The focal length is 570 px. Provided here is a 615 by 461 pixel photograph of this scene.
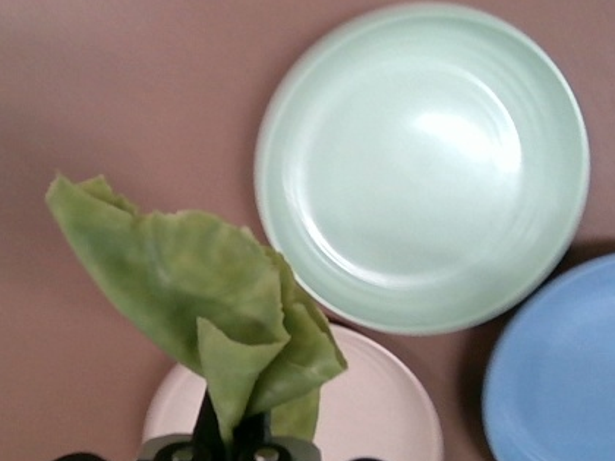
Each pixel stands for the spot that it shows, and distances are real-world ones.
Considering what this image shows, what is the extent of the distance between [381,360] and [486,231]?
11.0 centimetres

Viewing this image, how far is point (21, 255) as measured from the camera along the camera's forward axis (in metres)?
0.367

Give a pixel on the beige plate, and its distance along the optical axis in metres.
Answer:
(393, 422), 0.402 metres

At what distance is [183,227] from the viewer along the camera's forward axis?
128 mm

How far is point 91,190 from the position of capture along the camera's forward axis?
0.128 meters

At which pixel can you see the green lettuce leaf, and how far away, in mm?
[198,283], 126 mm

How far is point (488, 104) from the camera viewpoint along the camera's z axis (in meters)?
0.354

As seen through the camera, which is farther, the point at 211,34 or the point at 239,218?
the point at 239,218

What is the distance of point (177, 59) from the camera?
0.343 metres

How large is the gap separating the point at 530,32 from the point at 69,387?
38.4cm

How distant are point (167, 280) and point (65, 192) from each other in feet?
0.098

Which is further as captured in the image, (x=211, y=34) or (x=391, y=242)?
(x=391, y=242)

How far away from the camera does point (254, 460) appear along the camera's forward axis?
117 mm

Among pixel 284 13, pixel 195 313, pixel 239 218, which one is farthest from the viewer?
pixel 239 218

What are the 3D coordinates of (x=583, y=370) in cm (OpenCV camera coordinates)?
(18.6, 9.5, 39.6)

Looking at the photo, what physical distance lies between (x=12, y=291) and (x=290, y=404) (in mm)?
303

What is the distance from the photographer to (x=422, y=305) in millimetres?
373

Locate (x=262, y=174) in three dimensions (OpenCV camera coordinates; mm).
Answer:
(-27, -33, 338)

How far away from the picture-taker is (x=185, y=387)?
1.250 feet
